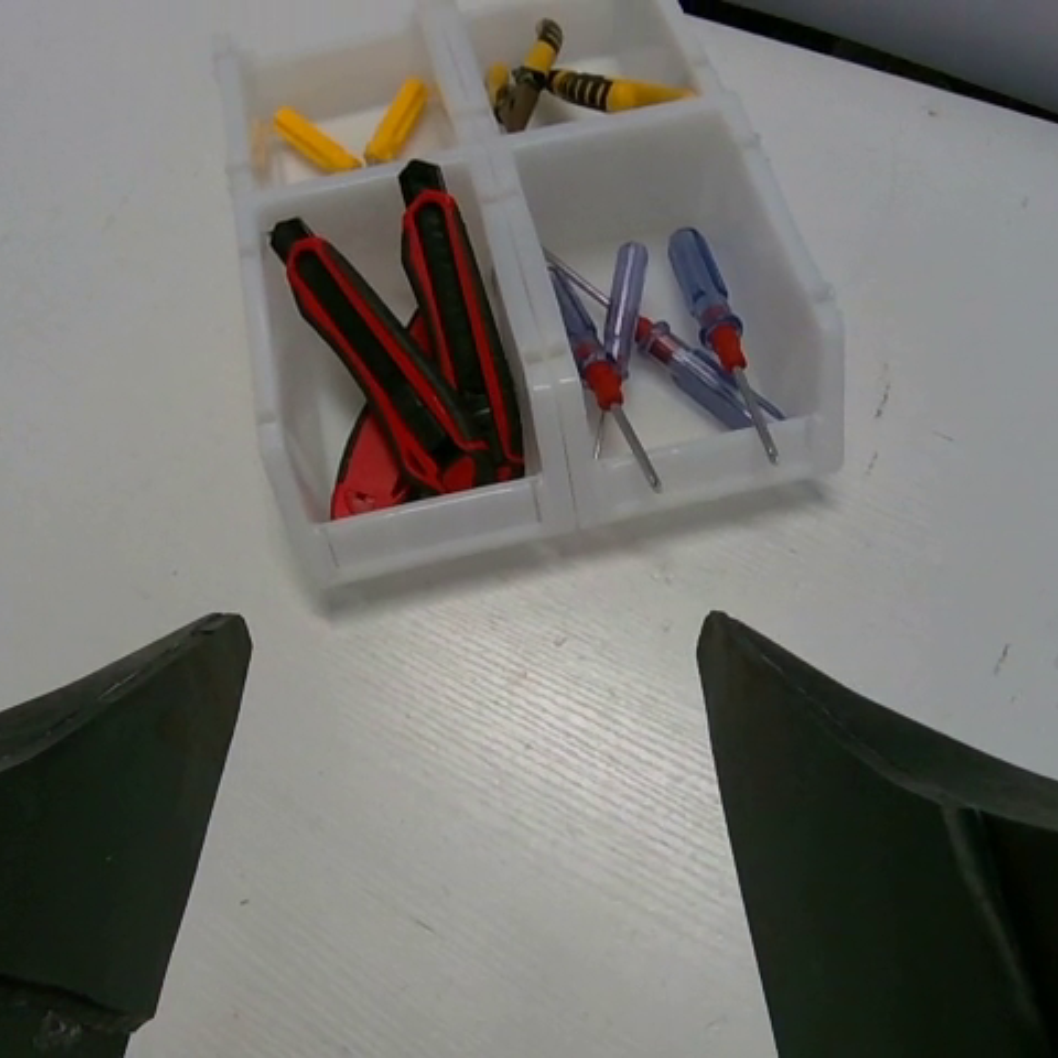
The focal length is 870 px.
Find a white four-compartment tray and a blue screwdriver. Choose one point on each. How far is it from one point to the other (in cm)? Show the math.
White four-compartment tray: at (578, 186), depth ~ 41.8 cm
Blue screwdriver: at (695, 270), depth ~ 43.1 cm
Difference in the image plane ~ 7.0 cm
Depth difference = 43.1 - 41.8 = 1.3 cm
Straight-line distance = sqrt(difference in the image plane**2 + depth difference**2) = sqrt(7.0**2 + 1.3**2) = 7.1 cm
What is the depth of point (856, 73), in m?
0.521
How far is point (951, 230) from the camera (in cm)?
46.5
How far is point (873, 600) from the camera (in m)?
0.379
